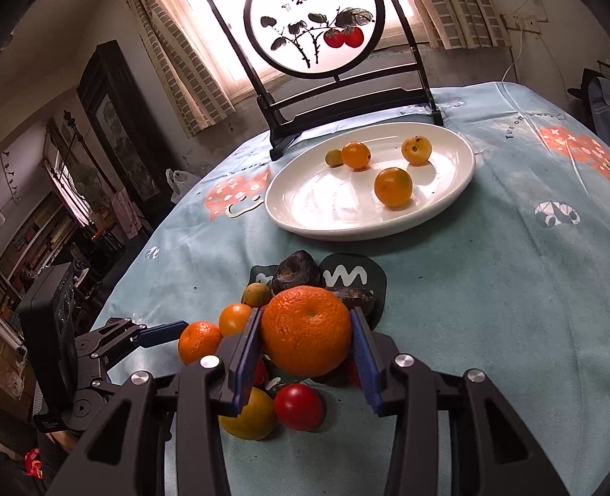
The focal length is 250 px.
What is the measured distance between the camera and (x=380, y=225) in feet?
0.592

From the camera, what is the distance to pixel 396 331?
15.3 cm

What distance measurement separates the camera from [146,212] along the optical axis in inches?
67.64

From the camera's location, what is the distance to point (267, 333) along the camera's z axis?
104 mm

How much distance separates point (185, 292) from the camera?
29.5 cm

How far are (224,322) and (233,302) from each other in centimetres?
5.6

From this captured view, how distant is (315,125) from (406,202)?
0.361 m

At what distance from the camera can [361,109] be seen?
0.442 m

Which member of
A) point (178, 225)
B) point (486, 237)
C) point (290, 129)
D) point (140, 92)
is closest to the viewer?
point (486, 237)

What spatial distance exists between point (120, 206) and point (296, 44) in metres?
1.926

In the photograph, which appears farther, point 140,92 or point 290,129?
point 140,92

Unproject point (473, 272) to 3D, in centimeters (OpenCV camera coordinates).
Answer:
(12.5, 1.8, 15.3)

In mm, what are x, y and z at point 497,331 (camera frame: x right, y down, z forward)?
(122, 53, 115)

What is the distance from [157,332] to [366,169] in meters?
0.314

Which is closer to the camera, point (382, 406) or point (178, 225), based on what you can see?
point (382, 406)

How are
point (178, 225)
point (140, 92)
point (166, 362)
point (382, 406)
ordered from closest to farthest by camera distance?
point (382, 406) < point (166, 362) < point (178, 225) < point (140, 92)

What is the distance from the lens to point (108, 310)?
36.1 cm

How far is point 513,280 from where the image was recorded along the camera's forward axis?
13.0 cm

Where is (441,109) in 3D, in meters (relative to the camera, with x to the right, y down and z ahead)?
(0.270, -0.276, 0.381)

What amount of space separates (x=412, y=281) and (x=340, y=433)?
0.393 ft

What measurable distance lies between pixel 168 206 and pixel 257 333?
175.5 cm

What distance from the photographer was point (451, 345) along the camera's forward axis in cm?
12.7

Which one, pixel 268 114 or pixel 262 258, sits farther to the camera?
pixel 268 114
